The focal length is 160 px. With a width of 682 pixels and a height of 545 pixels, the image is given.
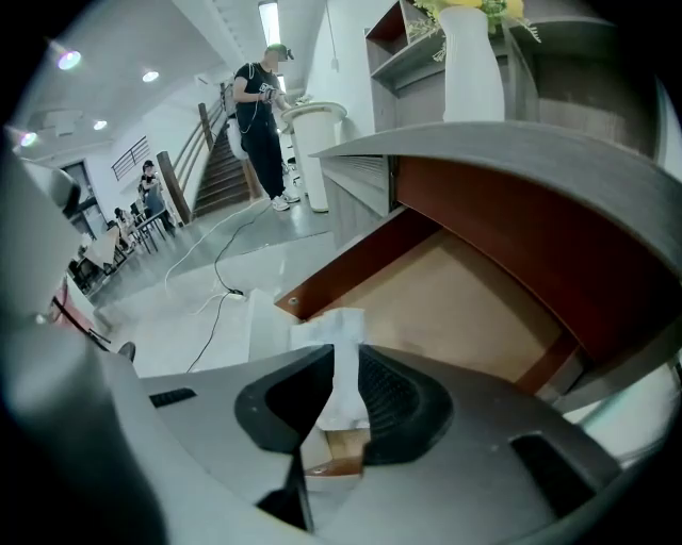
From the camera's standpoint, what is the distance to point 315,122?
829 millimetres

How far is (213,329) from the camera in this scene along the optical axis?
820mm

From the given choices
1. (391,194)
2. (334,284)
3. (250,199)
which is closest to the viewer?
(391,194)

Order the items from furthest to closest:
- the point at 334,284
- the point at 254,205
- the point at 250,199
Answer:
the point at 250,199 → the point at 254,205 → the point at 334,284

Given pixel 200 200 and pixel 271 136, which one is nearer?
pixel 271 136

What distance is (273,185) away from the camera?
54.55 inches

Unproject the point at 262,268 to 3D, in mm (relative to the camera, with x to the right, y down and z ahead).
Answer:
(-536, -1, 979)

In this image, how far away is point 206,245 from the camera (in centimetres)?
112.2

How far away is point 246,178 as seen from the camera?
2.005m

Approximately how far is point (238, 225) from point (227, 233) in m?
0.170

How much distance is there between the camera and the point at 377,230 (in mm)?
167

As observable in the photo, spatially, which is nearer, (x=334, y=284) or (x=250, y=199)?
(x=334, y=284)

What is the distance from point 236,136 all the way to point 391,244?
1718 millimetres

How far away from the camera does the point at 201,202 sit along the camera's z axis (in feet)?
7.179

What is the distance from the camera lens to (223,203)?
7.125 feet

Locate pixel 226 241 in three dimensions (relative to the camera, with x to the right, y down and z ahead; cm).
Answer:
(-94.2, -22.1, 110.0)

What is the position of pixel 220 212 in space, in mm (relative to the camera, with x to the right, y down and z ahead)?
(-1886, -853, 1997)

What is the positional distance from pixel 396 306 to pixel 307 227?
0.987 m

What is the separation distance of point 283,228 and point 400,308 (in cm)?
110.9

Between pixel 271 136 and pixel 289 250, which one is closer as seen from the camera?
pixel 289 250

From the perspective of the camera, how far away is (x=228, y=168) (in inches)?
94.10

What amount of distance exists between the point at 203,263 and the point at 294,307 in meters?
1.146

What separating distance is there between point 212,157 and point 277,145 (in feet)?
8.834
